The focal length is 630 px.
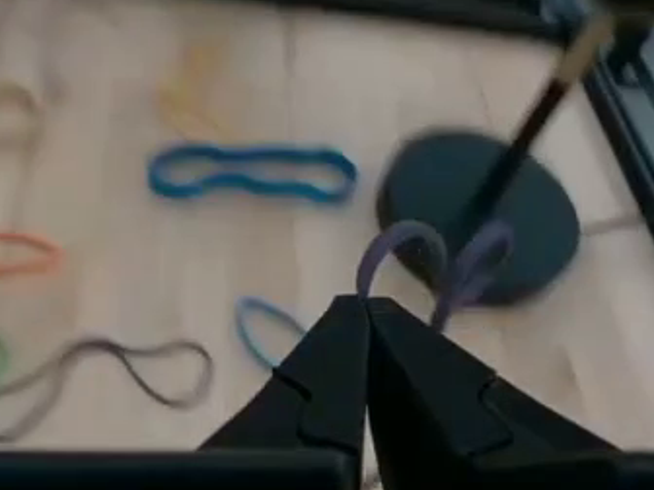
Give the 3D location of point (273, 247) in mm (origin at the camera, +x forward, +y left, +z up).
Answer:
(435, 37, -2)

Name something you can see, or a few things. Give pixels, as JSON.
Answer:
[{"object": "small greyish rubber band", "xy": [429, 265]}]

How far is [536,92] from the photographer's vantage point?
0.600m

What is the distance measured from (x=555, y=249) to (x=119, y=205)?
12.13 inches

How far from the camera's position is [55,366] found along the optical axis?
1.166 feet

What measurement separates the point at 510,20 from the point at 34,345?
53.3 cm

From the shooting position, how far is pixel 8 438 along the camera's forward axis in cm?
32.9

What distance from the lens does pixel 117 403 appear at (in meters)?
0.353

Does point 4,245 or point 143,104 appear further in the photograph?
point 143,104

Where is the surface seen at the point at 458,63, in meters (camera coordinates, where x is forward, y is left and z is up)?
(0.600, -0.125, 0.174)

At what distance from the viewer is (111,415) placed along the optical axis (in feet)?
1.144

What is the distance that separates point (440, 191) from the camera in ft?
1.519

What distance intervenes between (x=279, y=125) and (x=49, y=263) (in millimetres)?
207

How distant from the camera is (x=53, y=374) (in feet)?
1.159

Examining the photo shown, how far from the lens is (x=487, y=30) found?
0.636 meters

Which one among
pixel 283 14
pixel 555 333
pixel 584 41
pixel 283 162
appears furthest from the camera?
pixel 283 14

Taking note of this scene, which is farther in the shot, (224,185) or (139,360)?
(224,185)

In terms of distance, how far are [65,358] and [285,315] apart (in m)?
0.134
